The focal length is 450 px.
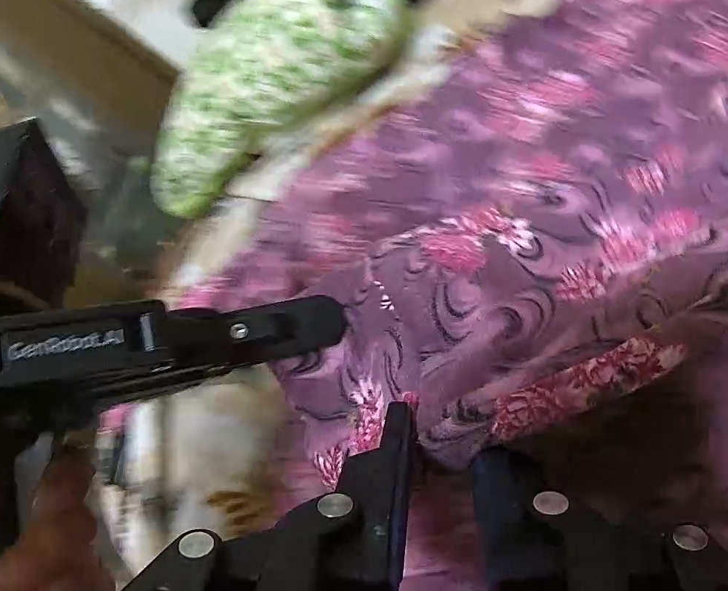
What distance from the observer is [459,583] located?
150 mm

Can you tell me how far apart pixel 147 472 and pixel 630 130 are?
18.61 inches

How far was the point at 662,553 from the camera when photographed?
5.6 cm

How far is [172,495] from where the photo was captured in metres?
0.361

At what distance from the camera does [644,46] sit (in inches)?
8.23

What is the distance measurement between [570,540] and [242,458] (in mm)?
282

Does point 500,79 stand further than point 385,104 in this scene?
No

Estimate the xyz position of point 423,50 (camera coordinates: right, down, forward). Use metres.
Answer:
(0.060, -0.282, 0.462)

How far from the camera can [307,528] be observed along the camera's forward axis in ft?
0.237

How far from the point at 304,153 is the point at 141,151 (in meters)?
0.787

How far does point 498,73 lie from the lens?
29.4 centimetres

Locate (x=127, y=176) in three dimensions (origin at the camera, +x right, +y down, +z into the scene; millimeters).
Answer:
(-626, -304, 1040)

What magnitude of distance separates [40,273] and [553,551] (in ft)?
0.651

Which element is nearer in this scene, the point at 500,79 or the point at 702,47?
the point at 702,47

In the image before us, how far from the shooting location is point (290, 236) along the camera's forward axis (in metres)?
0.357

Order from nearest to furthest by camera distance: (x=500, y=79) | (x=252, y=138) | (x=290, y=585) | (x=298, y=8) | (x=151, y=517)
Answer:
(x=290, y=585) < (x=500, y=79) < (x=151, y=517) < (x=298, y=8) < (x=252, y=138)

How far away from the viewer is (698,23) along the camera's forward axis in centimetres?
18.3

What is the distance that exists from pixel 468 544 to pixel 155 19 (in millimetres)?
1351

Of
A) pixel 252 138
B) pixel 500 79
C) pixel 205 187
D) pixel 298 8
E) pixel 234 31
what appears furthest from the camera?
pixel 205 187

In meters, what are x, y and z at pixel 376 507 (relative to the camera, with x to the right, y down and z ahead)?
(0.001, 0.040, 0.080)

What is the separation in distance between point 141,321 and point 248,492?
0.703 feet

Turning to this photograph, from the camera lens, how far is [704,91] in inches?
6.56

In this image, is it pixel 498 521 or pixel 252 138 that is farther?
pixel 252 138
